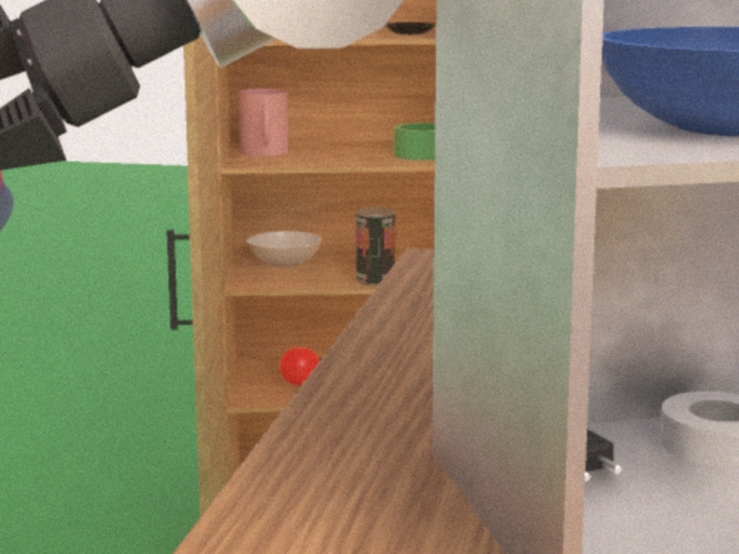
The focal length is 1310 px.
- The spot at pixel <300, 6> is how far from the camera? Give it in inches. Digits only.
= 26.3
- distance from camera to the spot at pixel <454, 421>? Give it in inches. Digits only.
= 26.0
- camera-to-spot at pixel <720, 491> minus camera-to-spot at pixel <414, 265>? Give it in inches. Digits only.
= -17.8
